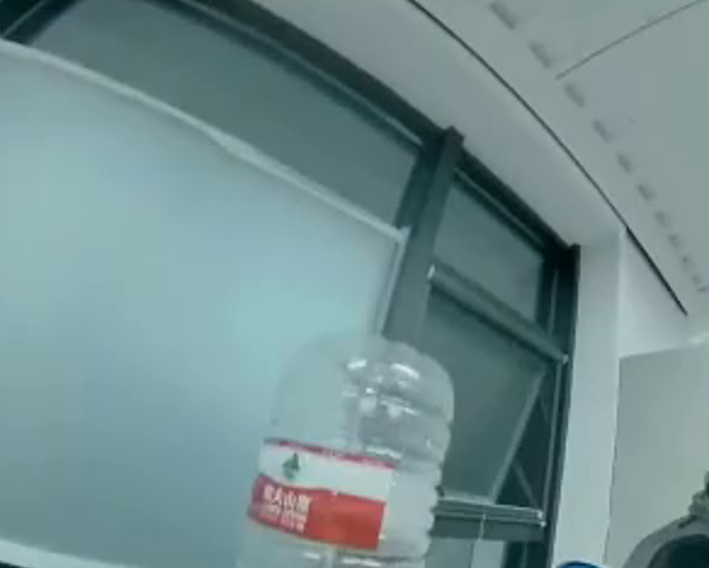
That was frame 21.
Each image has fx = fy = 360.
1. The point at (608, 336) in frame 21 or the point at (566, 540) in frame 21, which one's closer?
The point at (566, 540) in frame 21.
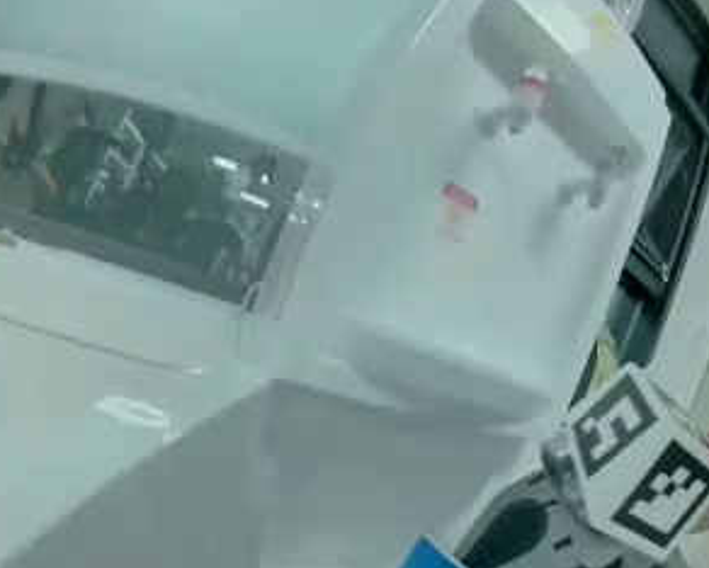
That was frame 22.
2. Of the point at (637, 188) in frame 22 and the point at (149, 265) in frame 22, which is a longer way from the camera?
The point at (149, 265) in frame 22.
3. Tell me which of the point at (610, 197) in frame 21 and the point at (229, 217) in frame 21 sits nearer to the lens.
The point at (229, 217) in frame 21.
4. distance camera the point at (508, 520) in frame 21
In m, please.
Approximately 1.08 m.
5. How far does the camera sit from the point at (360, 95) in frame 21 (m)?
Approximately 1.55 m.
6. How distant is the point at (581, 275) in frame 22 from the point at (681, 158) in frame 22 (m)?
Approximately 1.65 m.
